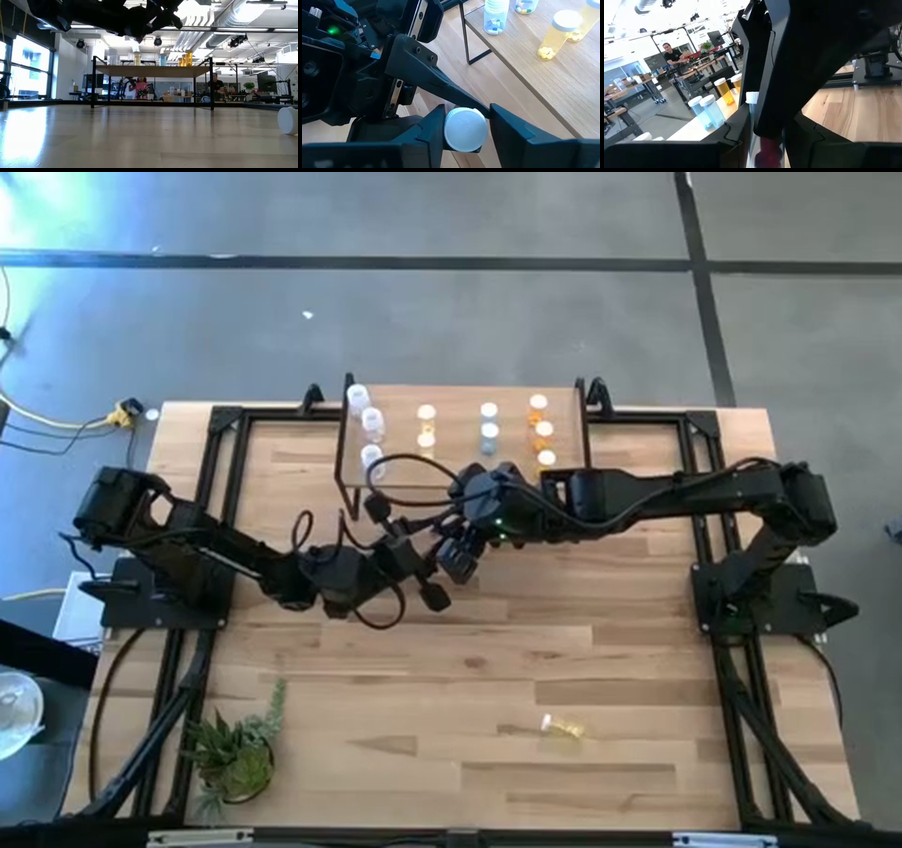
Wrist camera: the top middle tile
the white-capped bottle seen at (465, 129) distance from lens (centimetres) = 8.8
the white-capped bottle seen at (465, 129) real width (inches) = 1.0
